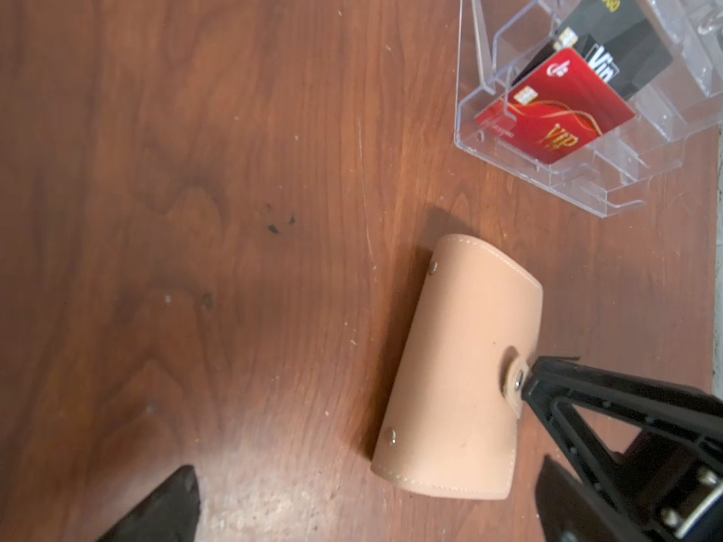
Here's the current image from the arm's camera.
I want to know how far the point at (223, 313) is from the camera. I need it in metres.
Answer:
approximately 0.124 metres
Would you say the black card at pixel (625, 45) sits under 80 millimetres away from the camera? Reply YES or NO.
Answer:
NO
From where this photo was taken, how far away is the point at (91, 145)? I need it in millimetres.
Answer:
approximately 108 millimetres
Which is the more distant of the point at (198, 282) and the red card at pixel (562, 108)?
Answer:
the red card at pixel (562, 108)
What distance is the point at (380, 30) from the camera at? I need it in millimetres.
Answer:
approximately 167 millimetres
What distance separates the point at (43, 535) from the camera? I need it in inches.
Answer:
approximately 3.8 inches
